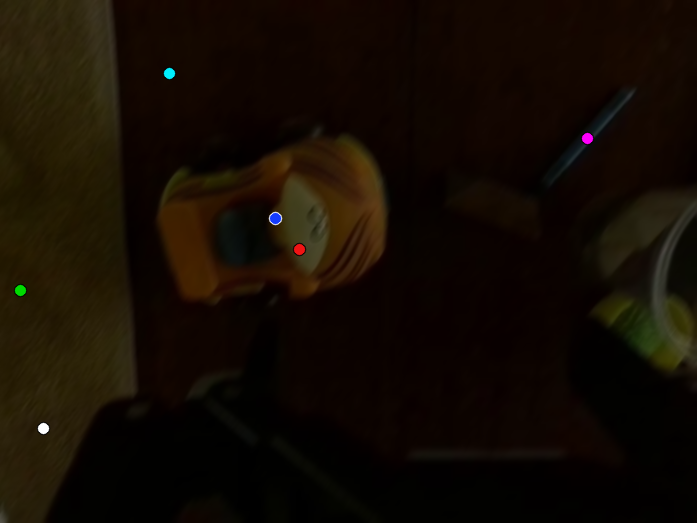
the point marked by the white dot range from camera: 31.4 cm
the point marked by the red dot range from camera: 25.6 cm
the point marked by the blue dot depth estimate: 26.0 cm
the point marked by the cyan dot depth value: 29.0 cm
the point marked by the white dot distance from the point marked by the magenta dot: 37.3 cm
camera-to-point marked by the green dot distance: 29.5 cm
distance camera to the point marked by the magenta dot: 33.0 cm
